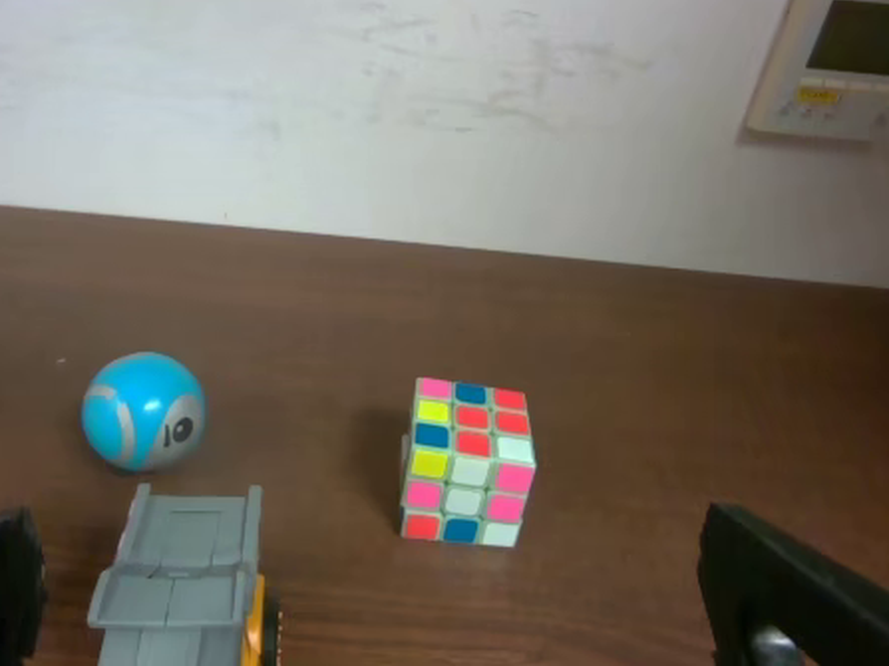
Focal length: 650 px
Question: Which direction, left or right, in the image should the blue ball be carried to place it onto the colour cube seen at [468, 440]? Return JSON.
Answer: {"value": "right"}

Question: Which horizontal direction in the camera image points from the blue ball toward the colour cube seen at [468, 440]: left or right? Return JSON.
Answer: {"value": "right"}

